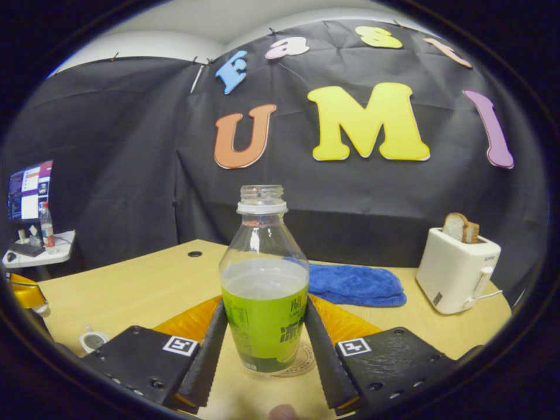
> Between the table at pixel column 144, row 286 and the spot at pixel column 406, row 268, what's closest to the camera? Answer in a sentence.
Comparing how far the table at pixel column 144, row 286 and the spot at pixel column 406, row 268 are from the camera, the nearer is the table at pixel column 144, row 286.
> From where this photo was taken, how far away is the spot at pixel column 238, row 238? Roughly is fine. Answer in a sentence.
The spot at pixel column 238, row 238 sits 113 millimeters from the camera.
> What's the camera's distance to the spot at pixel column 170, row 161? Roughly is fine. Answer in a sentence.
Relative to the camera, the spot at pixel column 170, row 161 sits at a depth of 947 millimeters.
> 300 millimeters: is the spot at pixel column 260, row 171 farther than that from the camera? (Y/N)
Y.
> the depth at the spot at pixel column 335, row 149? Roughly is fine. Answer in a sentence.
From the viewpoint of this photo, the spot at pixel column 335, row 149 is 541 millimeters away.
